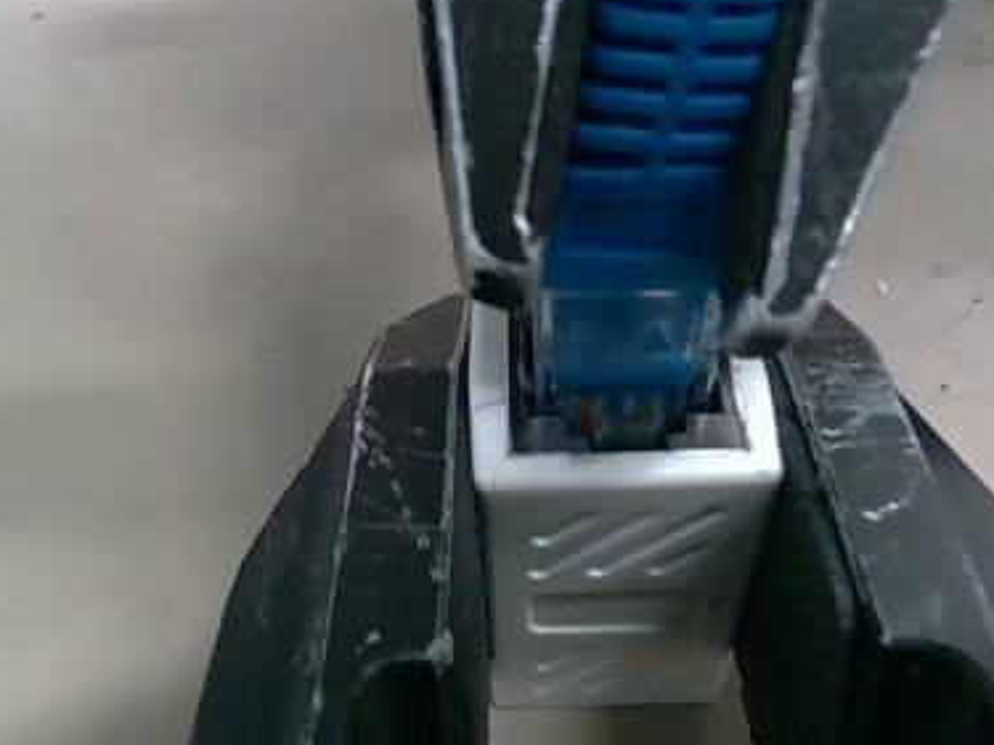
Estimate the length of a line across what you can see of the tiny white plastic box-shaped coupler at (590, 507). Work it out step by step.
Real span: about 1.9 cm
Endpoints: (483, 507), (764, 507)
Span in the image = 764 - 483 = 281 px
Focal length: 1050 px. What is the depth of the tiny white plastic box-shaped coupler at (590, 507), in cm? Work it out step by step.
Depth = focal length * real span / span in the image = 1050 * 1.9 / 281 = 7.1 cm
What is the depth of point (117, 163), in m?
0.13
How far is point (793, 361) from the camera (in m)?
0.07
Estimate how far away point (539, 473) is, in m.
0.07
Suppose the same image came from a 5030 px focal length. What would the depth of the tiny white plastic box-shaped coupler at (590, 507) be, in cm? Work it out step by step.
Depth = focal length * real span / span in the image = 5030 * 1.9 / 281 = 34.0 cm
